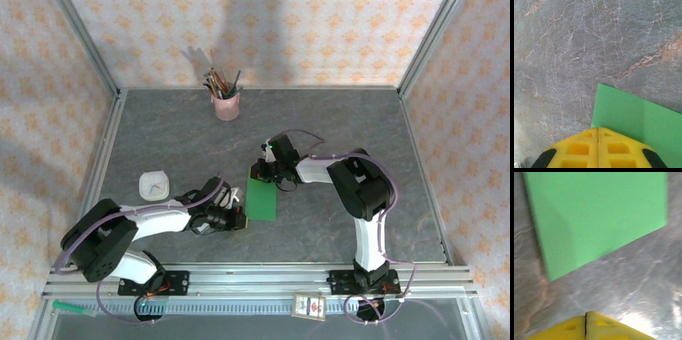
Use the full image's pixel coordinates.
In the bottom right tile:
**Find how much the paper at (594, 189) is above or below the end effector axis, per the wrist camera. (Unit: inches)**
Up: 2.1 inches.

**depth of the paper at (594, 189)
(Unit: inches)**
Approx. 4.0 inches.

